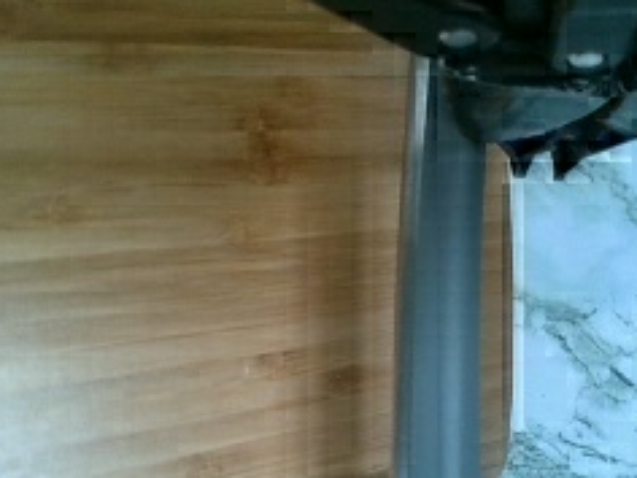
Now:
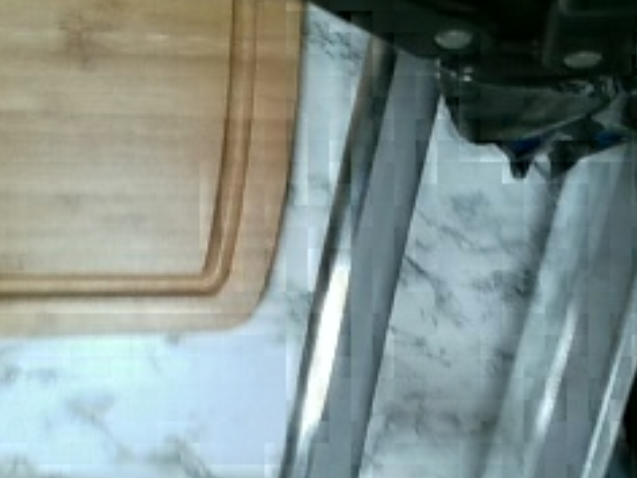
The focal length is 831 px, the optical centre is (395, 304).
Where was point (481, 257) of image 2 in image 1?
out of view
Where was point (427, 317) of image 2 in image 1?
out of view
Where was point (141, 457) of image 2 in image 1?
out of view
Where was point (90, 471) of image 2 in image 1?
out of view
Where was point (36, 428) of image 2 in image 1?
out of view
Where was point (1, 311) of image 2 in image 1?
out of view
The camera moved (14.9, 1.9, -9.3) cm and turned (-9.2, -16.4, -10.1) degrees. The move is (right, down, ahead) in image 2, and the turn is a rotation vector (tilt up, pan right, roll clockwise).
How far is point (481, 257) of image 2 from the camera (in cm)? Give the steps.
Same point in image 1: out of view, so can't triangulate
Depth ≈ 35.9 cm
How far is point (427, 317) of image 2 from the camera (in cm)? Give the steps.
Same point in image 1: out of view, so can't triangulate
Depth ≈ 35.8 cm
